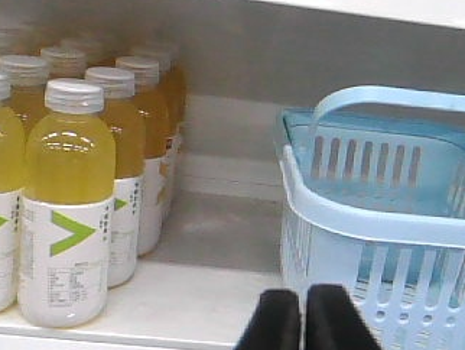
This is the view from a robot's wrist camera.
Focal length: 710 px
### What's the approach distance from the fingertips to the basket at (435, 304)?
0.311 m

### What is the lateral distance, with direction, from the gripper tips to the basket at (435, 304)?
0.096 m to the right

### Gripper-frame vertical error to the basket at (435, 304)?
0.197 m down

